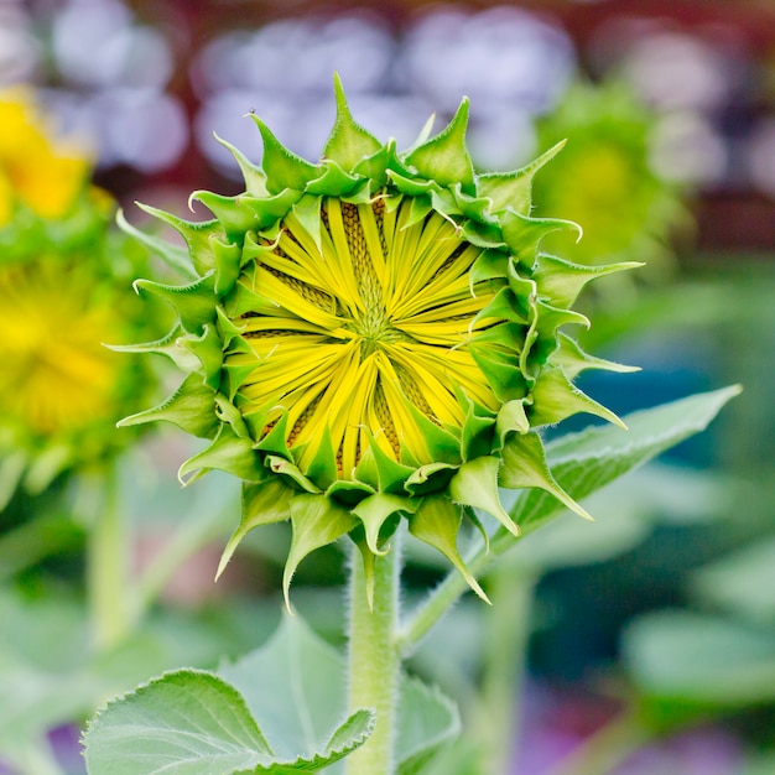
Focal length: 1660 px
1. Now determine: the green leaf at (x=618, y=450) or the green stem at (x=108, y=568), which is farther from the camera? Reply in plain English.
The farther one is the green stem.
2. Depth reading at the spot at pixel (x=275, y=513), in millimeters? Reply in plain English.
The camera is 349 mm from the spot at pixel (x=275, y=513).
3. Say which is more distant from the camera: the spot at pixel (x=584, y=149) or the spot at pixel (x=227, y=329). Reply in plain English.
The spot at pixel (x=584, y=149) is farther.
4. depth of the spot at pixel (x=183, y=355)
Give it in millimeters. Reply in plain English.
The spot at pixel (x=183, y=355) sits about 348 mm away.
